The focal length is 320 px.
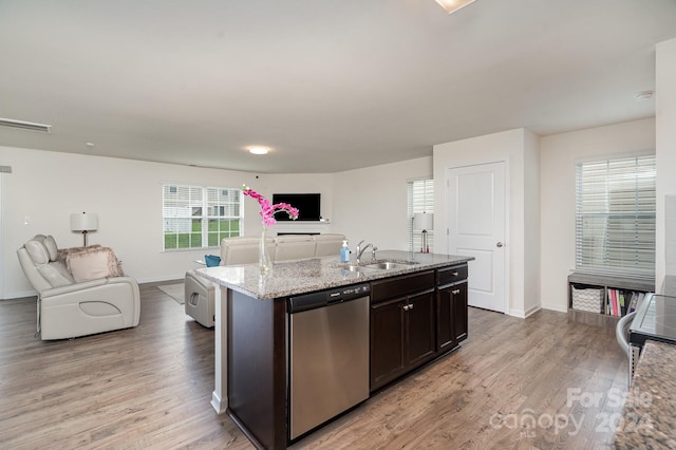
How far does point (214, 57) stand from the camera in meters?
2.35

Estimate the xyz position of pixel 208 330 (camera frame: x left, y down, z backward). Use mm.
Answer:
(1535, 1247, -3740)

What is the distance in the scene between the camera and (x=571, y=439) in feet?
6.20

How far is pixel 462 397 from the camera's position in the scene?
91.9 inches

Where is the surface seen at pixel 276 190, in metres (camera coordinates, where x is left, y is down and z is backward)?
(1.61, -0.89, -8.20)

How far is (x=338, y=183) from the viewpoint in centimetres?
796

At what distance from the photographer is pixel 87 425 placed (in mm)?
2021

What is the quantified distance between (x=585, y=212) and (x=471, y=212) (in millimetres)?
1454

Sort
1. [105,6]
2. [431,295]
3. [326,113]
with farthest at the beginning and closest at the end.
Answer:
[326,113]
[431,295]
[105,6]

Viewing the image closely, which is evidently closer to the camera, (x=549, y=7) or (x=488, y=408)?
(x=549, y=7)

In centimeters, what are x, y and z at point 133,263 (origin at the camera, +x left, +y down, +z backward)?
(409, 77, -630)

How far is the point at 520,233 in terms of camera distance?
4230 mm

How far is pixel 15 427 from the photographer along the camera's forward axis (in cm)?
199

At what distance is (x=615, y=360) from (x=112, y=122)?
5927mm

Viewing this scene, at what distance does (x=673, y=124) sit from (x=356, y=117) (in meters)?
2.70

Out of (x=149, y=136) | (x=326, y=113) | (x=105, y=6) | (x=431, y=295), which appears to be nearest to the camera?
(x=105, y=6)

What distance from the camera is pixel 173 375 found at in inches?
105

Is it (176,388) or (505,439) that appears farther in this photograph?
(176,388)

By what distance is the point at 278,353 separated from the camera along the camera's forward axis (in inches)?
67.3

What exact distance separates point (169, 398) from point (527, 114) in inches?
176

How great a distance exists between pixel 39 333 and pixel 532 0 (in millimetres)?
5446

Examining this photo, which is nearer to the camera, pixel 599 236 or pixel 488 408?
pixel 488 408

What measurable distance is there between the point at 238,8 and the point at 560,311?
523cm
